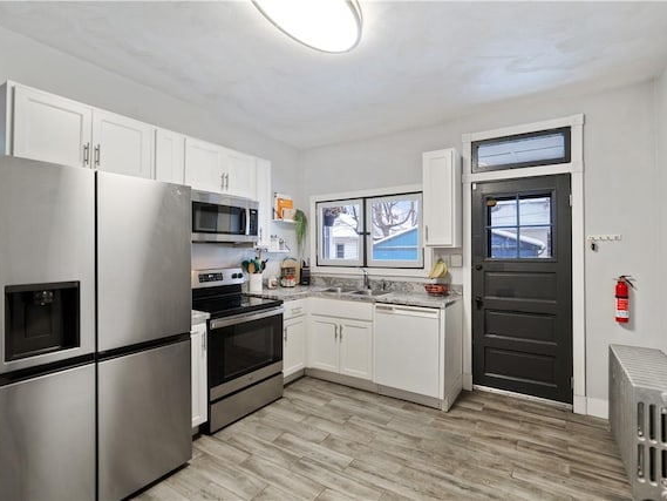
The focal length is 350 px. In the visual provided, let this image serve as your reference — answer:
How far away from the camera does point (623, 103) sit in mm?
2656

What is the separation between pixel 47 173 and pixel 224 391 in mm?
1790

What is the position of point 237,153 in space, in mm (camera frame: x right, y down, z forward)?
(-892, -910, 3279)

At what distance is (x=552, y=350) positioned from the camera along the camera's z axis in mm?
2922

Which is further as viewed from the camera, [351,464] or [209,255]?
[209,255]

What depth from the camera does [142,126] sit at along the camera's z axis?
2.56 metres

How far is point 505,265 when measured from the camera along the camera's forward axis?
3108 millimetres

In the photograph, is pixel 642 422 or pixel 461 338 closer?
pixel 642 422

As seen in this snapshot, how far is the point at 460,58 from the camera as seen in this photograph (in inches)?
91.2

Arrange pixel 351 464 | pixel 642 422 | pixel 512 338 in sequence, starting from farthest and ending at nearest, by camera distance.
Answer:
pixel 512 338 > pixel 351 464 > pixel 642 422

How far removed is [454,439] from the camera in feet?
8.07

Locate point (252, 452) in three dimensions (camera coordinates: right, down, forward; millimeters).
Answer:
(-539, 1356, 2355)

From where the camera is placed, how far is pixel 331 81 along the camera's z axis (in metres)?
2.69

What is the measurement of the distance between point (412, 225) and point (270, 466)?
101 inches

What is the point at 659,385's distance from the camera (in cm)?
178

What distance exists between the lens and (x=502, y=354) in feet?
10.3

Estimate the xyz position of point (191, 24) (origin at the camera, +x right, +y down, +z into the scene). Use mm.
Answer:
(-821, -1318, 2055)

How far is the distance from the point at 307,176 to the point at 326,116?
1198 mm

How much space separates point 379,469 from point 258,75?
9.37 feet

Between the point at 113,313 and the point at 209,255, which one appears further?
the point at 209,255

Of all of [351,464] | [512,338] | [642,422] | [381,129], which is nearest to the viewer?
[642,422]

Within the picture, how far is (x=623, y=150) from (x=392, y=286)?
7.73 feet

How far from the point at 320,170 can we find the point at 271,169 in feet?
2.24
